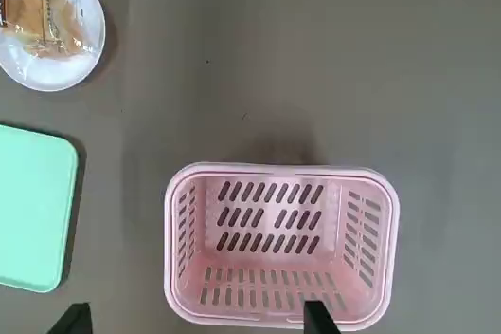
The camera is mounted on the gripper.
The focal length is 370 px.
### Find the left/right offset of the small pink basket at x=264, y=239 relative to the tips of the gripper.
Options: 0.077 m right | 0.077 m left
0.077 m right

### I need the approach-axis distance from the fingertips to the small pink basket.
Options: 0.428 m | 0.880 m
0.428 m

